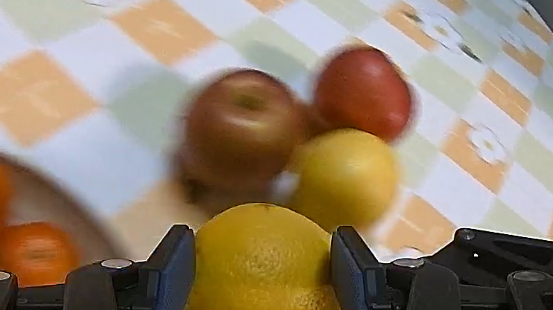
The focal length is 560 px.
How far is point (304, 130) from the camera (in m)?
0.285
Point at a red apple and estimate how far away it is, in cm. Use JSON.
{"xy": [364, 94], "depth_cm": 32.2}
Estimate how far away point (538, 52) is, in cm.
59.1
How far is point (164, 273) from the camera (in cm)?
11.2
